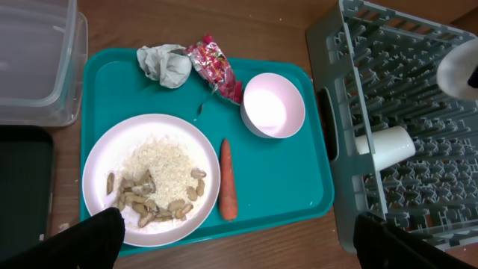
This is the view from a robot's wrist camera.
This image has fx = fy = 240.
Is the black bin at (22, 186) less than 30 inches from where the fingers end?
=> Yes
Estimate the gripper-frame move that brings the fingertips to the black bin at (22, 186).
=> 10.8 inches to the left / 4.7 inches down / 6.8 inches forward
